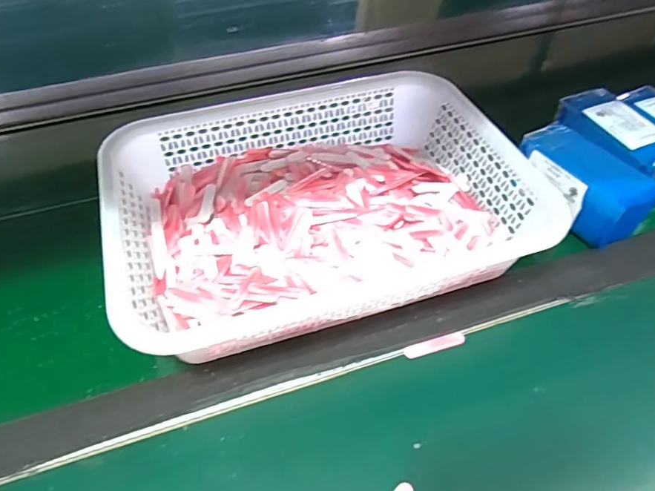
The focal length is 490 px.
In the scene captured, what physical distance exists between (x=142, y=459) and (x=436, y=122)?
0.42m

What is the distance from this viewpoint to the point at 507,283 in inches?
17.41

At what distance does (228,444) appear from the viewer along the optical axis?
0.34m

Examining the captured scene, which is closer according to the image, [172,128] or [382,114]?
[172,128]

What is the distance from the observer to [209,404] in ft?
1.18

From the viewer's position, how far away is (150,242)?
44.0 centimetres

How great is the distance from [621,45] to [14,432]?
7.408 feet

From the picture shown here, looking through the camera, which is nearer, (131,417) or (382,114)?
(131,417)

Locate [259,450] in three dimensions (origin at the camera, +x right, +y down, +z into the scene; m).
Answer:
(-0.048, 0.144, 0.341)

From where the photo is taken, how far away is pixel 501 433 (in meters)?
0.35

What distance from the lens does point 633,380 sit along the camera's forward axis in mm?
386

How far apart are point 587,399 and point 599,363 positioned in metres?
0.04

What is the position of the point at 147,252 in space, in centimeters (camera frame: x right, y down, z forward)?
(-16.0, 0.6, 42.8)

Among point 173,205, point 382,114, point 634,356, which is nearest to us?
point 634,356

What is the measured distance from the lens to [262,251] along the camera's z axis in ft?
1.44

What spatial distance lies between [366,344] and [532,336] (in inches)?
5.42

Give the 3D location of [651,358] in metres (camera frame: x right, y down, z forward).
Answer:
(0.259, 0.090, 0.398)

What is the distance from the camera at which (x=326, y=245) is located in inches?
17.29

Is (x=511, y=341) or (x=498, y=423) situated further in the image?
(x=511, y=341)

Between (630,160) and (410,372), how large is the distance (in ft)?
1.02

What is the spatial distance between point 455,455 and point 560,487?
0.07 meters

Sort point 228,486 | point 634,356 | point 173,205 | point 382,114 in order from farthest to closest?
point 382,114
point 173,205
point 634,356
point 228,486

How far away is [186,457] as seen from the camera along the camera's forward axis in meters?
0.34
